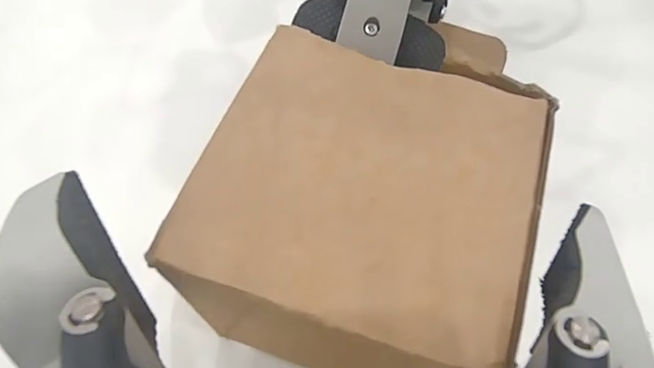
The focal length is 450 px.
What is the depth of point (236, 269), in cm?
10.1
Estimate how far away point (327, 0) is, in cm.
16.5
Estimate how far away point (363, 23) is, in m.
0.14
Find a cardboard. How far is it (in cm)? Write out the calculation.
Location: (352, 225)
Edge pixels: (211, 137), (531, 249)
Size in the image = sqrt((531 - 211)^2 + (249 - 137)^2) = 339 px
True size ≈ 8.4 cm
Depth = focal length * true size / size in the image = 450 * 8.4 / 339 = 11.2 cm
